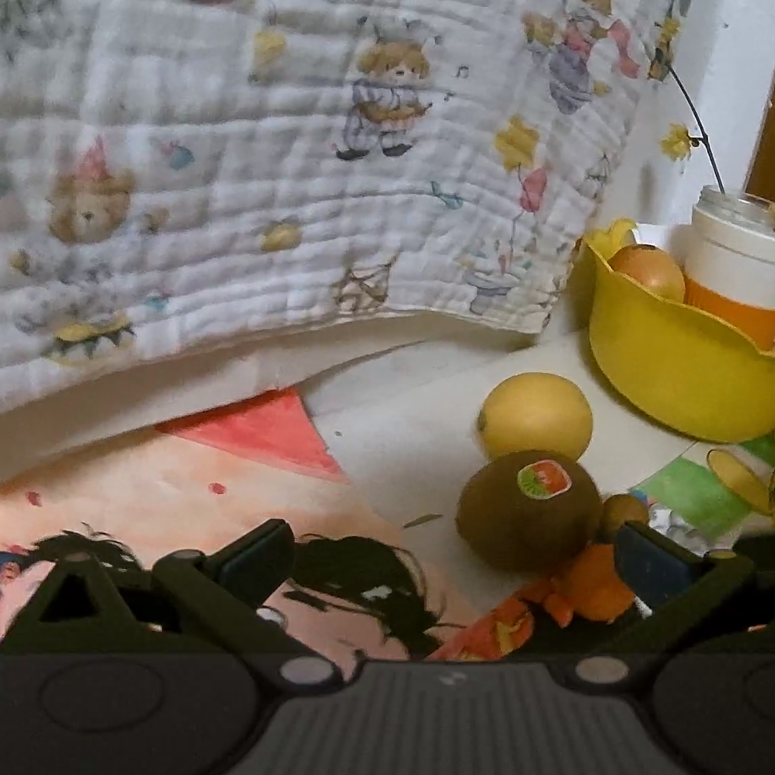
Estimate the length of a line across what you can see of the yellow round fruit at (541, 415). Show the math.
Actual size: about 5.9 cm
Edges: (479, 415), (592, 416)
Size in the image = sqrt((592 - 479)^2 + (416 - 415)^2) = 113 px
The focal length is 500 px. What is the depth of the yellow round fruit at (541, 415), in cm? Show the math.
Depth = focal length * actual size / size in the image = 500 * 5.9 / 113 = 26.1 cm
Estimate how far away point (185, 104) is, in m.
0.126
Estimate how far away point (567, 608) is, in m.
0.202
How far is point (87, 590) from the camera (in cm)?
7.0
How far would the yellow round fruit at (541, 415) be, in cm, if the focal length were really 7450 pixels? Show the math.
Depth = focal length * actual size / size in the image = 7450 * 5.9 / 113 = 389.0 cm
